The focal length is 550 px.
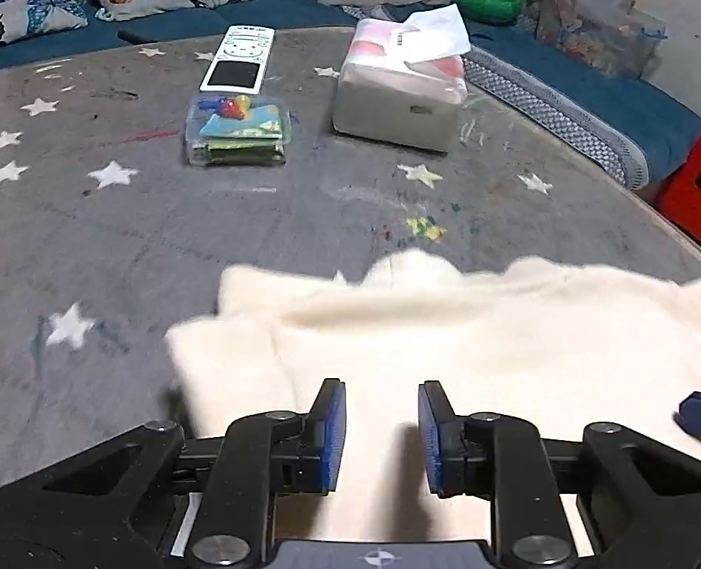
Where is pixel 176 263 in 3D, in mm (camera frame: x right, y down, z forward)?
(-84, -10, 257)

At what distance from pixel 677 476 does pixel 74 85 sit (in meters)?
0.45

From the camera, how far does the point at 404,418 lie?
0.598 ft

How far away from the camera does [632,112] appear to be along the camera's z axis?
1.47m

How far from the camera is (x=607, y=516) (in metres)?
0.07

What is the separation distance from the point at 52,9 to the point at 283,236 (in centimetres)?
154.1

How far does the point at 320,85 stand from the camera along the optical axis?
1.423 feet

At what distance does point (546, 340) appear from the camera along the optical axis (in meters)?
0.22

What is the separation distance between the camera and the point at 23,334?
8.21 inches

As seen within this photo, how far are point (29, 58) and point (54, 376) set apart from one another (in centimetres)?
134.4

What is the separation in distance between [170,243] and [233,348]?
104 mm

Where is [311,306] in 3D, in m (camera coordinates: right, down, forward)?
(-0.015, 0.008, 0.212)

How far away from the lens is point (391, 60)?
347mm

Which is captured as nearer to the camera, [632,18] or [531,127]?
[531,127]

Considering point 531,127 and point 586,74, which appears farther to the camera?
point 586,74

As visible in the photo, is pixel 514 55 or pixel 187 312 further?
pixel 514 55

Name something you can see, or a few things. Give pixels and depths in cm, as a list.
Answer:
- worktop [232,212]: 29.2 cm

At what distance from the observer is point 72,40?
4.172 ft
